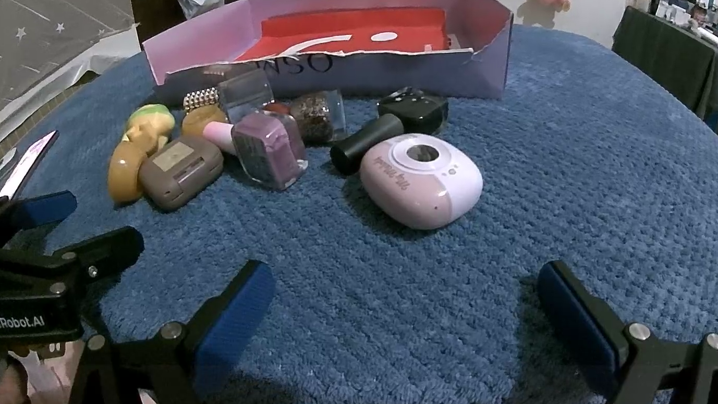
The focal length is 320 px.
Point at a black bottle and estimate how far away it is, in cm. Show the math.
Pixel: (388, 129)
Endpoints: (334, 166), (396, 116)
Size in the image = sqrt((396 - 334)^2 + (166 - 116)^2) = 80 px
Real size: about 4.4 cm
Distance = focal length * real size / size in the image = 320 * 4.4 / 80 = 17.6 cm
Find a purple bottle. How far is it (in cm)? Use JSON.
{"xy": [268, 149], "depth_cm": 14.0}
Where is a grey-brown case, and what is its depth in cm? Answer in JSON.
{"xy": [179, 167], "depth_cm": 14.1}
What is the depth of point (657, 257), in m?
0.11
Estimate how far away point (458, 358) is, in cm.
9.0
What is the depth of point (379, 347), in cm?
9.3
